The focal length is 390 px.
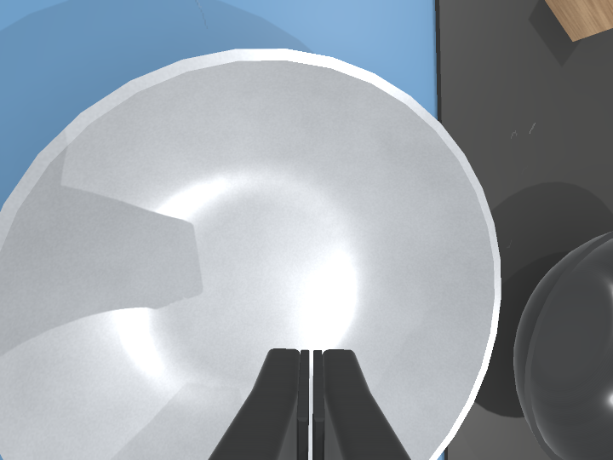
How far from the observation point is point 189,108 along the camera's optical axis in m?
0.110

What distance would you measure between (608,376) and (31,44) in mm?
291

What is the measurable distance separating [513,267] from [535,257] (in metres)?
0.014

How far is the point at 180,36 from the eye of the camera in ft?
0.423

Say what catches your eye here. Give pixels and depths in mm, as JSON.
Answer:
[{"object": "bowl", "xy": [570, 355], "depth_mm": 198}]

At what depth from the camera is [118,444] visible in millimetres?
120

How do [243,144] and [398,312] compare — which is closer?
[243,144]

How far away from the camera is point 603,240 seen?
160mm

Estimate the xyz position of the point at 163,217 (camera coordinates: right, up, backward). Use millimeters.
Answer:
(-48, 4, -128)

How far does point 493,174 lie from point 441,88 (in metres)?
0.046

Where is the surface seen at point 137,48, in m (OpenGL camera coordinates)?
(-0.055, 0.059, -0.125)

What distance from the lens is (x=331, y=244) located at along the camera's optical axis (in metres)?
0.151

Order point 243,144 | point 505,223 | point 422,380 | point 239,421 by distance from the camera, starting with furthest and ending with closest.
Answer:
point 505,223 > point 422,380 > point 243,144 > point 239,421

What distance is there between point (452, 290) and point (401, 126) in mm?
66

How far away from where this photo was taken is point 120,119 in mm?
98

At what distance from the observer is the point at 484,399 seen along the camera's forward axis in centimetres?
18.9

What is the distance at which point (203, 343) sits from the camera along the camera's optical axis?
14.0 centimetres

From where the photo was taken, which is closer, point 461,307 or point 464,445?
point 461,307
